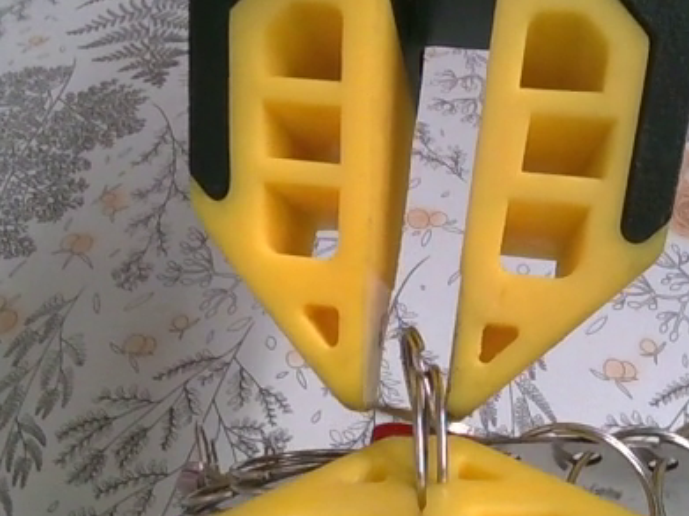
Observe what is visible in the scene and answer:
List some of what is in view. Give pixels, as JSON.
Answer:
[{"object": "keyring", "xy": [684, 465]}, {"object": "small split ring", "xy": [427, 386]}]

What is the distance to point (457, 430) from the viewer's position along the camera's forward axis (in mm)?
268

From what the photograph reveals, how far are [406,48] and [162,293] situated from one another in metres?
0.228

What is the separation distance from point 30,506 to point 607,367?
0.228m

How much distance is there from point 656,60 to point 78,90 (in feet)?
1.285

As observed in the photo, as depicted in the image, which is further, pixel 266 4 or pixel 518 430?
pixel 518 430

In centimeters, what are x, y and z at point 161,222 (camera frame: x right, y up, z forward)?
(-8.9, 1.8, 34.4)

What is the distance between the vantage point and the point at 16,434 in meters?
0.280

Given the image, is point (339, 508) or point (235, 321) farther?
point (235, 321)

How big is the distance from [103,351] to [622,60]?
0.871 ft

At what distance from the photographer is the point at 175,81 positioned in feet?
1.359

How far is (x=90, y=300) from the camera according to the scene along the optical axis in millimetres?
318

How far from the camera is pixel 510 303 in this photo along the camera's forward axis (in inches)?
3.53

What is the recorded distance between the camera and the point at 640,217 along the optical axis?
84mm

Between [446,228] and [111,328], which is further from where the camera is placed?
[446,228]

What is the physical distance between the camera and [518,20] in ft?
0.273

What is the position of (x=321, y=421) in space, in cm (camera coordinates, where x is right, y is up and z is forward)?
(-0.8, -6.4, 27.5)

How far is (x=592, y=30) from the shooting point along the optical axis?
83 mm
